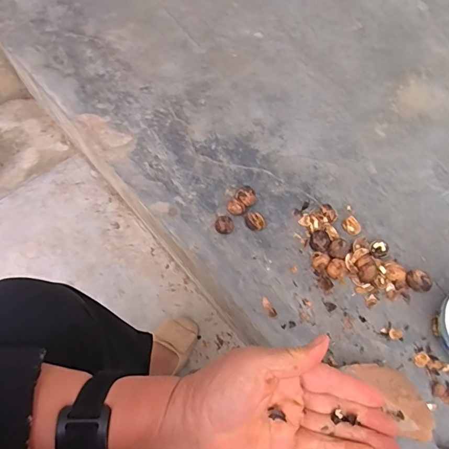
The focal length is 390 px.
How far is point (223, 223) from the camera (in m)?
0.667
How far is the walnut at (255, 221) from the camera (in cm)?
67.8
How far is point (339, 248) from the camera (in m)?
0.621
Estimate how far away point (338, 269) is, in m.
0.615
